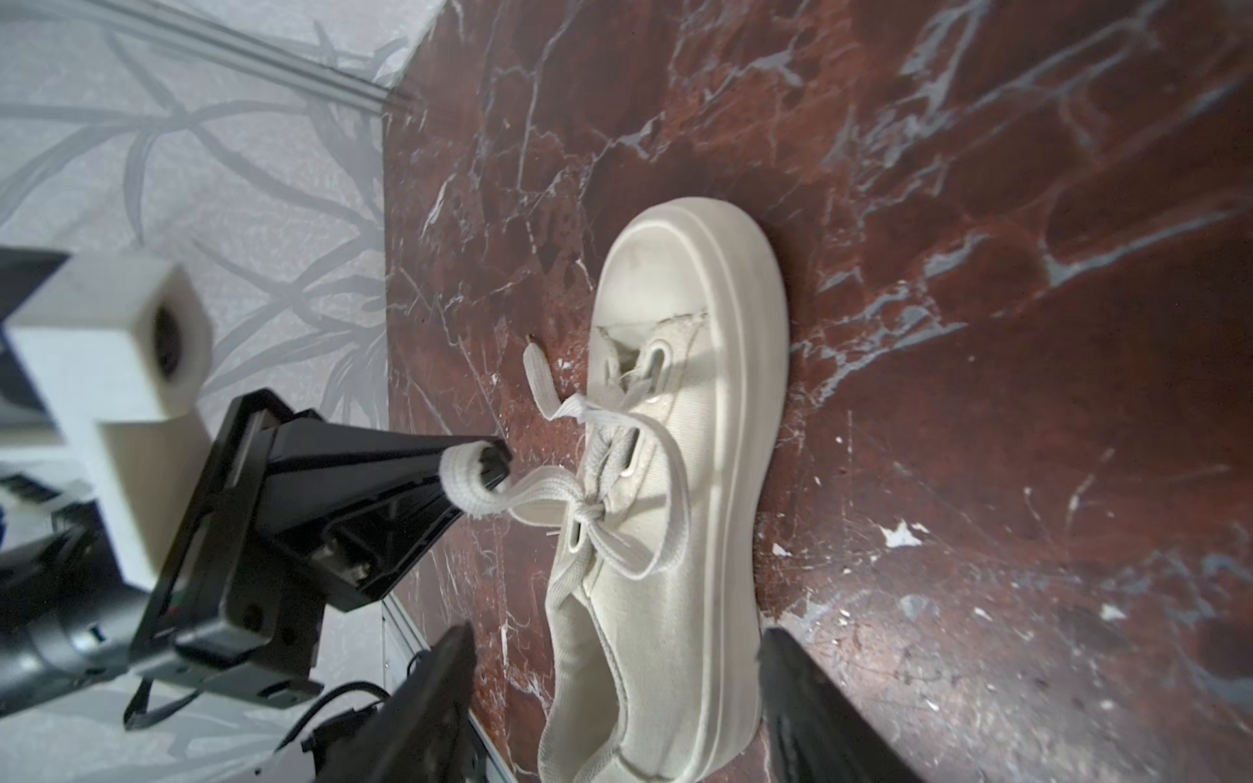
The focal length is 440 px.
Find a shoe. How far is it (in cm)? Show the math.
Position in the image: (650, 605)
Opposite edges: (441, 475), (757, 501)
Span in the image = √((757 - 441)² + (501 - 475)²) = 317 px
True span ≈ 13.1 cm
Distance from the camera = focal length × true span / span in the image = 440 × 13.1 / 317 = 18.2 cm
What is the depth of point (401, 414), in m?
0.645
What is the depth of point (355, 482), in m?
0.155
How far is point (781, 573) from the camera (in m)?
0.198
